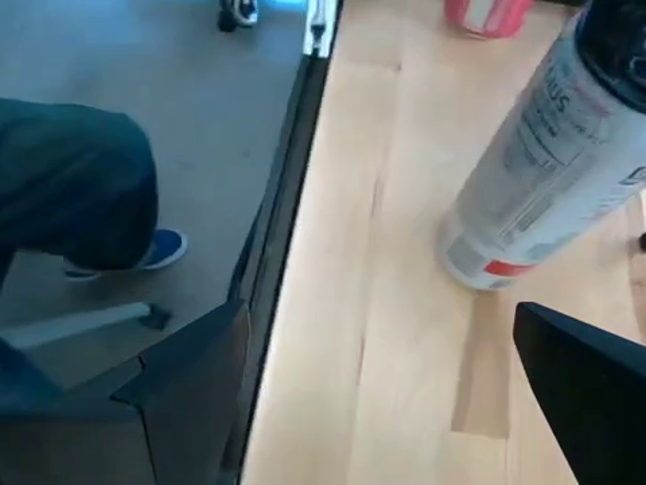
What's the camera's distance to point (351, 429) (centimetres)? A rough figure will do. about 22 cm
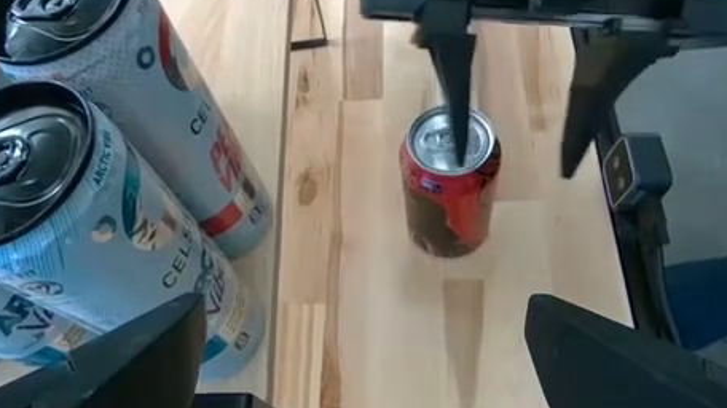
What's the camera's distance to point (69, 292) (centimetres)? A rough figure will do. about 14 cm
